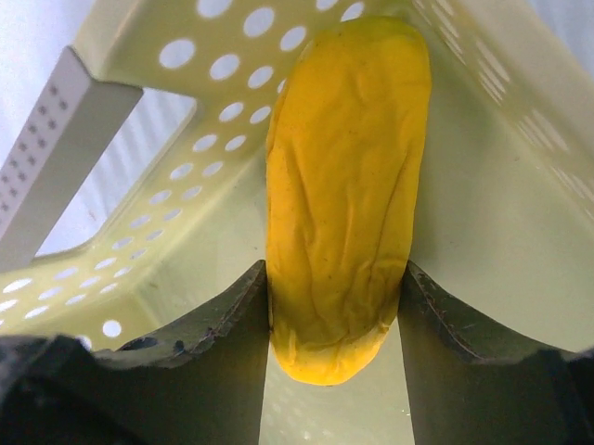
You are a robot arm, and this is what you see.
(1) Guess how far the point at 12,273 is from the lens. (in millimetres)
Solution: 134 mm, roughly.
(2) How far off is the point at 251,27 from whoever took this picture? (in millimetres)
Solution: Approximately 97 mm.
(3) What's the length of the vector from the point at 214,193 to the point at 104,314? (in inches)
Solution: They're about 3.4 in apart.
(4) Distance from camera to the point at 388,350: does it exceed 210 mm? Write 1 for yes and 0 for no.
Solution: 0
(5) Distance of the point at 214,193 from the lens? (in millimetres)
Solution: About 175 mm from the camera.
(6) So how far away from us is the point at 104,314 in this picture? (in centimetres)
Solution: The depth is 20.2 cm.
